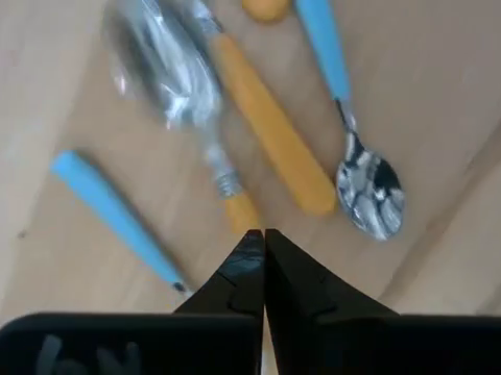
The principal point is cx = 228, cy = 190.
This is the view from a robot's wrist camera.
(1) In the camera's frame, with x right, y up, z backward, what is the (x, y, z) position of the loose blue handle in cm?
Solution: (-5.7, -1.2, -17.3)
